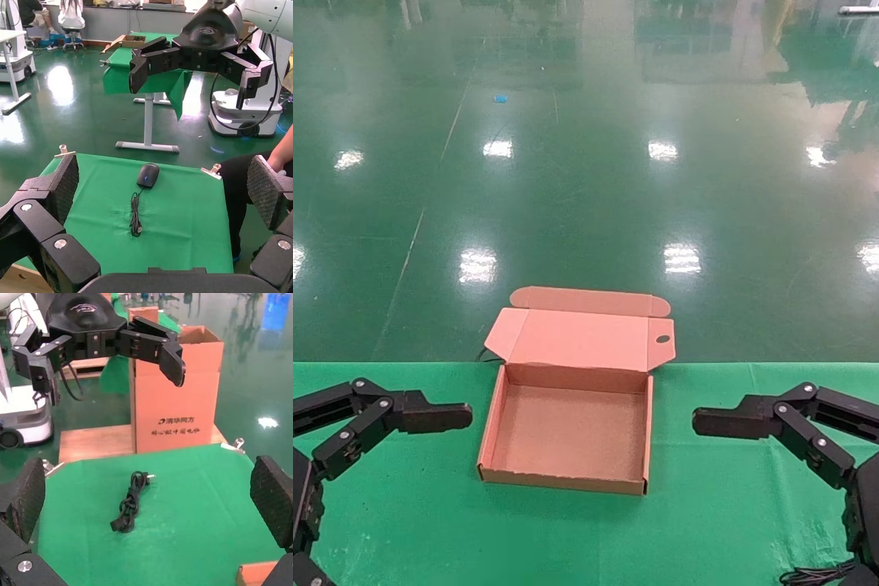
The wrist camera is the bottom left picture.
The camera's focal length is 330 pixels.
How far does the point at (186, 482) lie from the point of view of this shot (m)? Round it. It's 0.88 m away.
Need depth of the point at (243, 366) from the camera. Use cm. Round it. Approximately 338 cm.
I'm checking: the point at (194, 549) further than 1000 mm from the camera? nope
